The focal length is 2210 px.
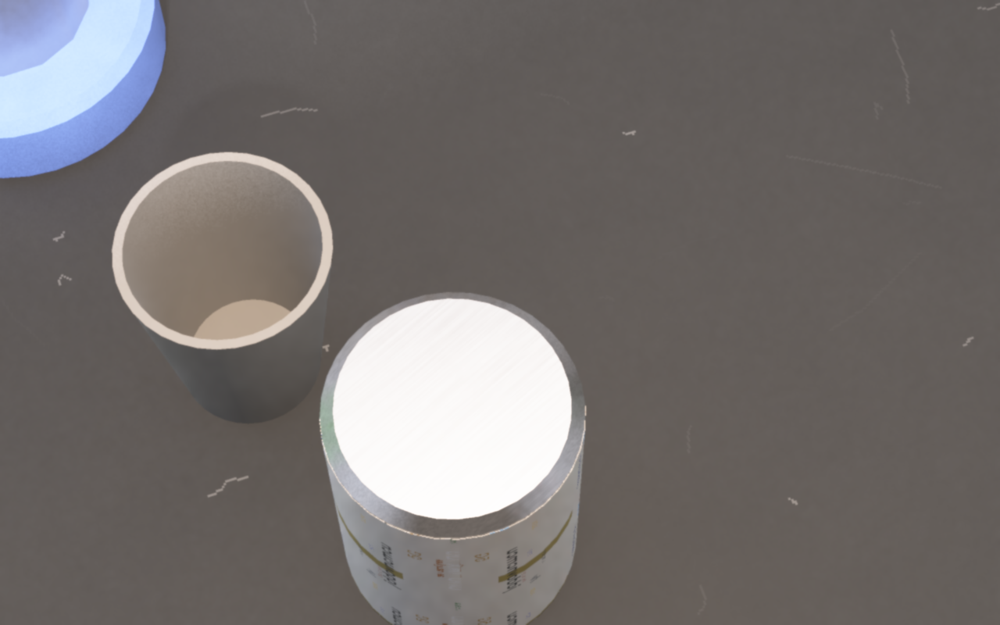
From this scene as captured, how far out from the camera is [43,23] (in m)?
0.730

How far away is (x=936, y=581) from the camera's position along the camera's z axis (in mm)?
704

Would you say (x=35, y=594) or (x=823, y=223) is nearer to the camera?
(x=35, y=594)

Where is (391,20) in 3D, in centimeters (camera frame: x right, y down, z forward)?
(-3.9, -10.5, 79.4)

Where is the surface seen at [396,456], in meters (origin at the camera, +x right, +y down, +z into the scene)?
(-0.028, 0.039, 0.605)

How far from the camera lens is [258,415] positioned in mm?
720

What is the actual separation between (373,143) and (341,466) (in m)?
0.195

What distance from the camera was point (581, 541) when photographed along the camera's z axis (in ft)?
2.330

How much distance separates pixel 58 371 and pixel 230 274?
0.067m

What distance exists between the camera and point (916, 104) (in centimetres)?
77.8

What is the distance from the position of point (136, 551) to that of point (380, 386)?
13.9 centimetres

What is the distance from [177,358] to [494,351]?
11.0 centimetres

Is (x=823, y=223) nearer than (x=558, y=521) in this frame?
No

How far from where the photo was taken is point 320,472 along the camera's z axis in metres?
0.721

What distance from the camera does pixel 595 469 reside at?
0.721m

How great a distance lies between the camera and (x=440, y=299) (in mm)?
625
